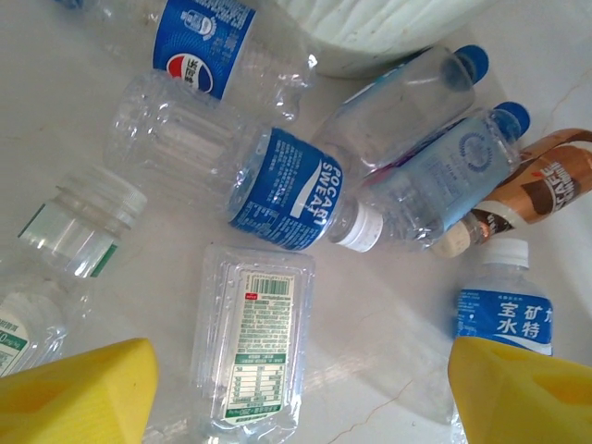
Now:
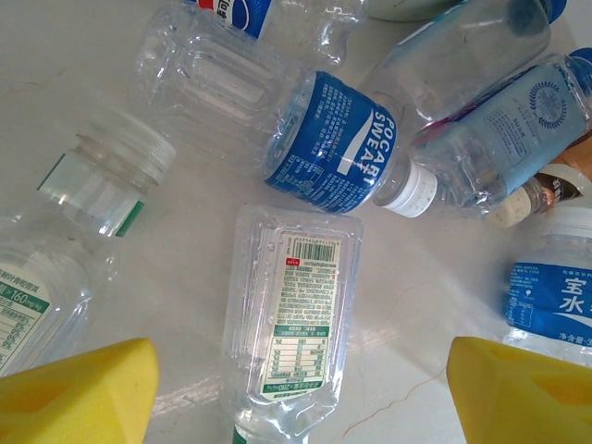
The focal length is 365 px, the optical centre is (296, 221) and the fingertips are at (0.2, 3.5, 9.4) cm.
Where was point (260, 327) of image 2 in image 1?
[222, 357]
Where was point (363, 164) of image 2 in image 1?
[313, 208]
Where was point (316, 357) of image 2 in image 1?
[275, 382]
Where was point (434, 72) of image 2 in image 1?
[375, 126]
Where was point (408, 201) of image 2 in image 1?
[357, 238]
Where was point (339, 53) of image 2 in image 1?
[292, 110]
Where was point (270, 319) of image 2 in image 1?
[231, 349]
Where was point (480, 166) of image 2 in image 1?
[419, 205]
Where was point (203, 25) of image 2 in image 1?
[171, 93]
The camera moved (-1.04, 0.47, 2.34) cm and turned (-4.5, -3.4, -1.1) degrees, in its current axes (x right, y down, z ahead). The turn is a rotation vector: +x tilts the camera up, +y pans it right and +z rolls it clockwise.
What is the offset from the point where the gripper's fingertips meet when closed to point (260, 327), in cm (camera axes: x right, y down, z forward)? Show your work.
Match in image 1: (222, 357)
Lens distortion: small
With the camera's turn undone = (222, 357) rotated by (4.5, 3.4, 1.1) degrees = (244, 323)
Disparity in x = 244 - 260 = -16 px
Pixels from centre = 244 - 296 = -52 px
Depth = (focal length · move right - pixels from centre · move ahead) / disparity = (365 · (-1.04) - (-52) · 2.34) / (-16) = (-379.6 - (-121.68)) / (-16) = -257.92 / (-16) = 16.1 cm
Right of the camera = (x - centre x) · depth / focal length = (260 - 296) · 16.1 / 365 = -1.6 cm
Down from the camera = (y - centre y) · depth / focal length = (327 - 221) · 16.1 / 365 = 4.7 cm
Offset = (right, down, depth) - fingertips = (-1.6, 4.7, 16.1) - (0.2, 3.5, 9.4) = (-1.8, 1.2, 6.7) cm
Between the fingers? no
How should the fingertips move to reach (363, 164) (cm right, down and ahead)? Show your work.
Match in image 1: (313, 208)
Lens distortion: small
With the camera's turn undone = (313, 208) rotated by (4.5, 3.4, 1.1) degrees = (335, 180)
Disparity in x = 335 - 363 = -28 px
Pixels from centre = 335 - 296 = 39 px
Depth = (focal length · move right - pixels from centre · move ahead) / disparity = (365 · (-1.04) - 39 · 2.34) / (-28) = (-379.6 - 91.26) / (-28) = -470.86 / (-28) = 16.8 cm
Right of the camera = (x - centre x) · depth / focal length = (363 - 296) · 16.8 / 365 = 3.1 cm
Down from the camera = (y - centre y) · depth / focal length = (164 - 221) · 16.8 / 365 = -2.6 cm
Offset = (right, down, depth) - fingertips = (3.1, -2.6, 16.8) - (0.2, 3.5, 9.4) = (2.9, -6.1, 7.4) cm
Between the fingers? no
